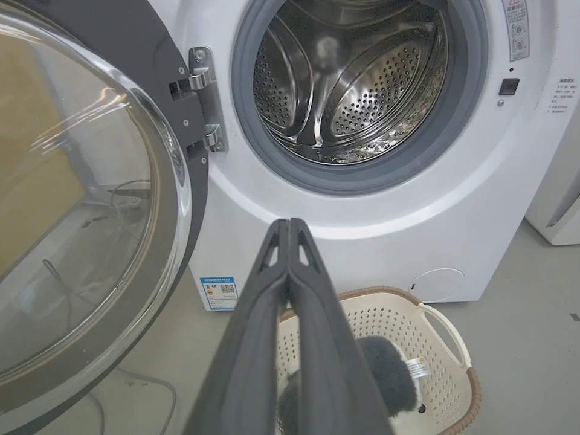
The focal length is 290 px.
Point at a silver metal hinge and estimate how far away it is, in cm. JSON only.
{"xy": [202, 80], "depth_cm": 35.9}
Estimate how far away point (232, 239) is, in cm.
51.5
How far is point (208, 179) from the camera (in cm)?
41.0
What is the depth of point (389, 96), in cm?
67.7
